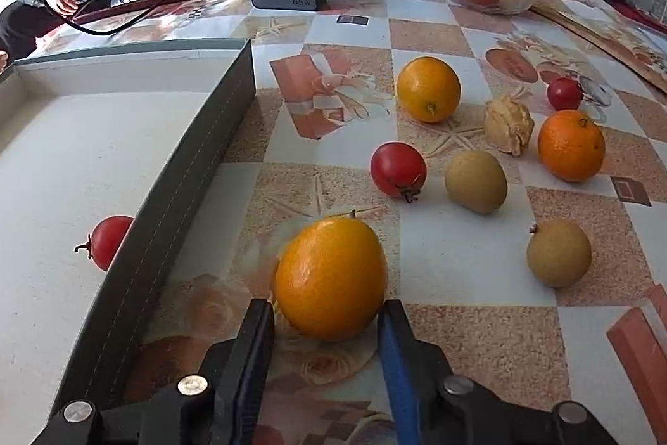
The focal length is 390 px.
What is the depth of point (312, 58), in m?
0.250
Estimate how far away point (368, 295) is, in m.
0.108
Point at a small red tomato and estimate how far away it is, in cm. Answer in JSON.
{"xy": [398, 172], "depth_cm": 15.3}
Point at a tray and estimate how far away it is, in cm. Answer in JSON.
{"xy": [78, 137], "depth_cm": 19.7}
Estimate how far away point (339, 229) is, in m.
0.111
